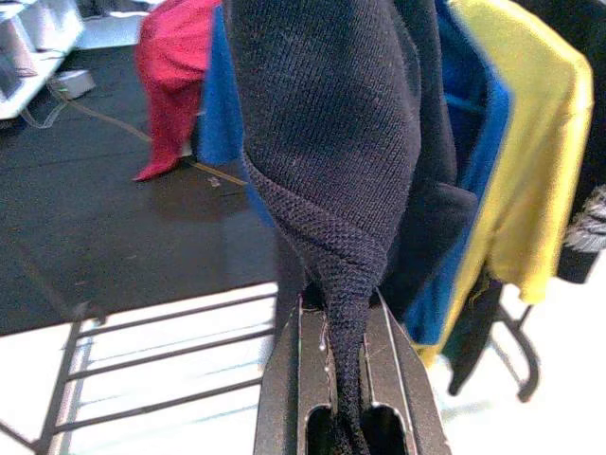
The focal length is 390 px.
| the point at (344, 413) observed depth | 0.069 meters. |
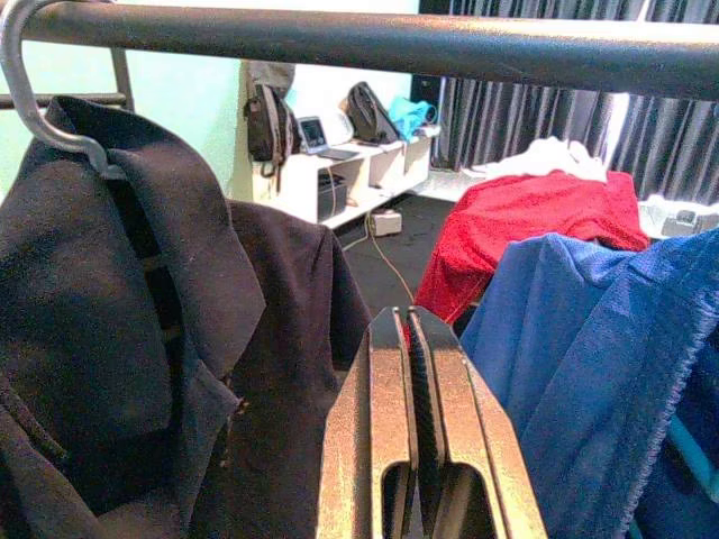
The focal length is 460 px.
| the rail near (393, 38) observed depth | 0.171 meters. |
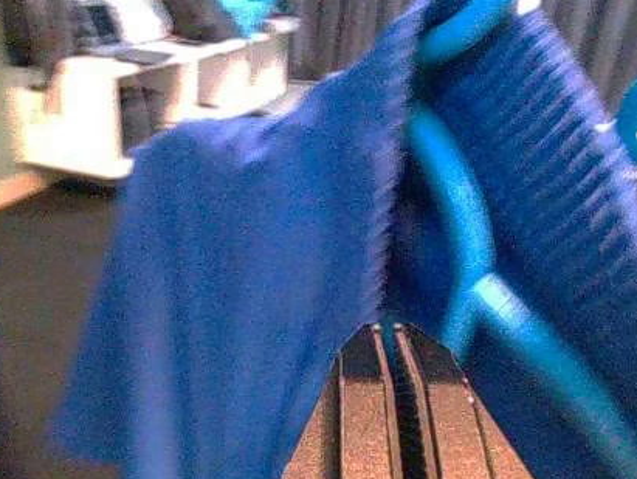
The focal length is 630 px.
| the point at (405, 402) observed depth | 0.083 meters. |
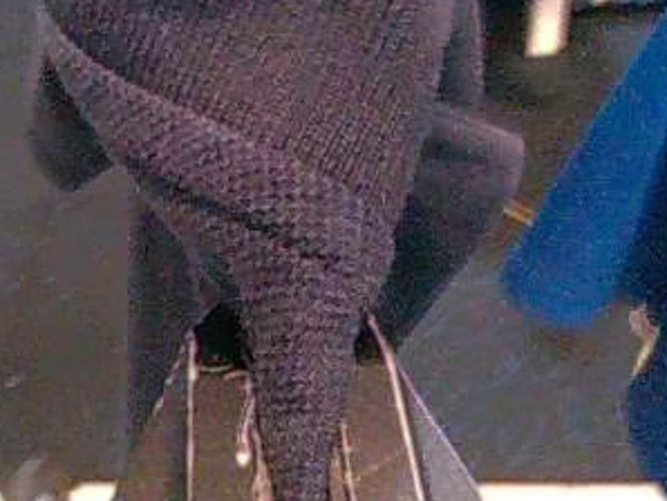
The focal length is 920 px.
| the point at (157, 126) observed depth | 0.087 meters. |
